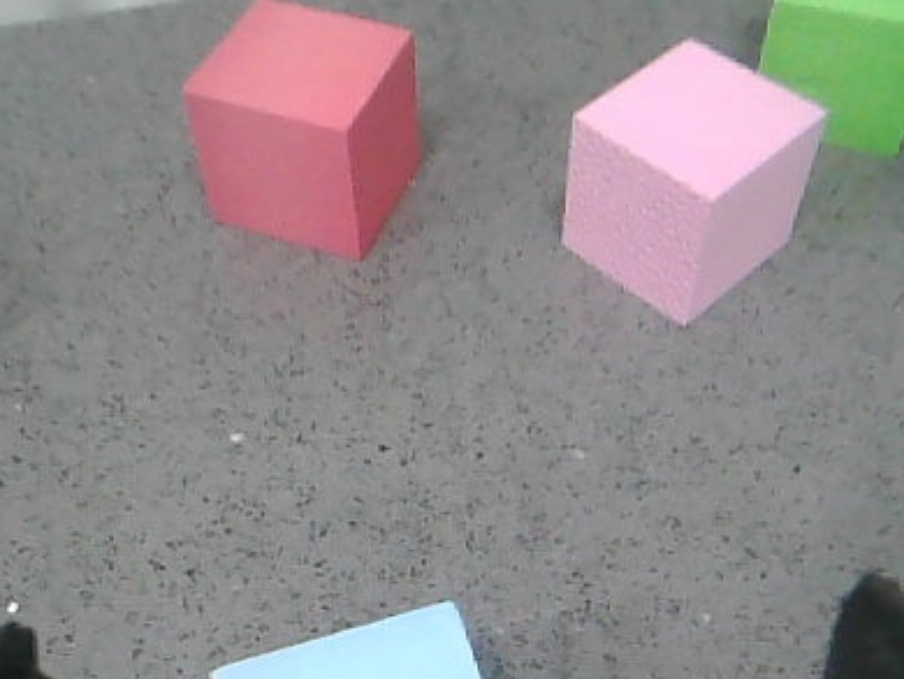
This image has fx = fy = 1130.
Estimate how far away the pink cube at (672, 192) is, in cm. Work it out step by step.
Physical size ≈ 8.3 cm
Edges: (623, 285), (740, 66)
Apparent size = √((740 − 623)² + (285 − 66)²) = 248 px
Distance from the camera = focal length × physical size ÷ apparent size = 1130 × 8.3 ÷ 248 = 37.8 cm
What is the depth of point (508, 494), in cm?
36.2
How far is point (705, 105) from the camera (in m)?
0.382
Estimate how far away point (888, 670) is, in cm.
9.7
